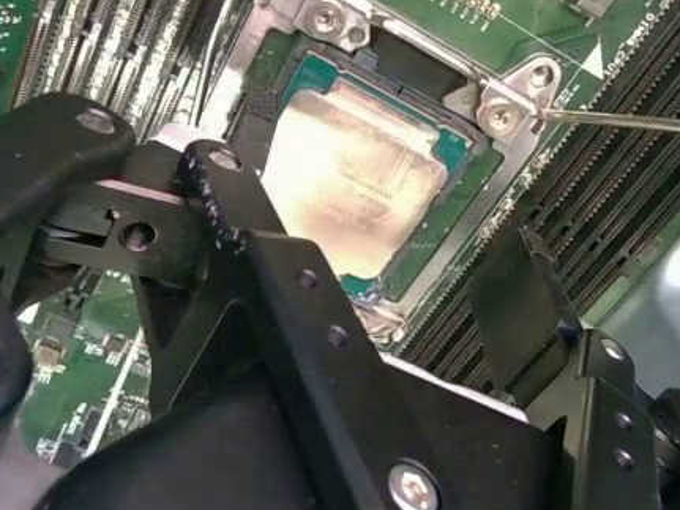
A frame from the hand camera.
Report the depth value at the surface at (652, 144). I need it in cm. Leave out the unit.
15.4
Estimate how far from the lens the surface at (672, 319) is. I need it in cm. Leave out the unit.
16.5
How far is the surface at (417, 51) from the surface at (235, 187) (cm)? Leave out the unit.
6.0
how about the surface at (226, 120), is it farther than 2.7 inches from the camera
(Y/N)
Y
